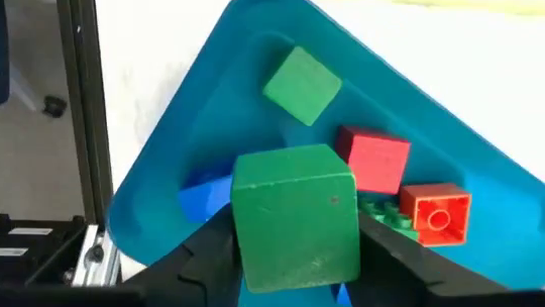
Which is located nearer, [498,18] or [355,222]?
[355,222]

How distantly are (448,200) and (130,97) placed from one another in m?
0.196

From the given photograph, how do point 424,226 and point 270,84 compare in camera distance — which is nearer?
point 270,84

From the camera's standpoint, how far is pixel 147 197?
6.76 inches

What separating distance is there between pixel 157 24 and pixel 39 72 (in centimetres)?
84.7

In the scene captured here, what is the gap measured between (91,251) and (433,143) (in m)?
0.219

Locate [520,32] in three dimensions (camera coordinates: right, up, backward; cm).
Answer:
(14.1, 6.9, -19.3)

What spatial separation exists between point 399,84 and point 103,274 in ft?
0.651

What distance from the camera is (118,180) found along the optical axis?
212 millimetres

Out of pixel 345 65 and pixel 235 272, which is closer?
pixel 235 272

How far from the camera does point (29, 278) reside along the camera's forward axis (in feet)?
0.930

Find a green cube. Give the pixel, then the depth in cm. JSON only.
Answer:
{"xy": [295, 218], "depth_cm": 7.9}

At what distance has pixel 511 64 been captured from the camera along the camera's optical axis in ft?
0.648

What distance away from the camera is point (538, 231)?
0.546 feet

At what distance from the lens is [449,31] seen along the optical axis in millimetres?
192

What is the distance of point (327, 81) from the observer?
0.161 meters

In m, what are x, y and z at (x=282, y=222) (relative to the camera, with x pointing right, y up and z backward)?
(0.002, -0.017, -0.079)

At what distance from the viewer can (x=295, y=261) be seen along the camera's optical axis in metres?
0.081
